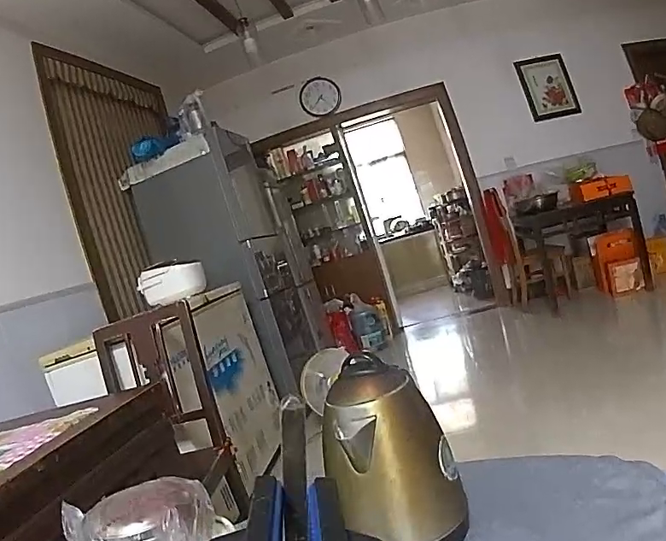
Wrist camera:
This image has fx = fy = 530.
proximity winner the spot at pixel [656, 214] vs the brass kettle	the brass kettle
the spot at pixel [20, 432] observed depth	0.8 metres
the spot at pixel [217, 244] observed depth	2.9 metres
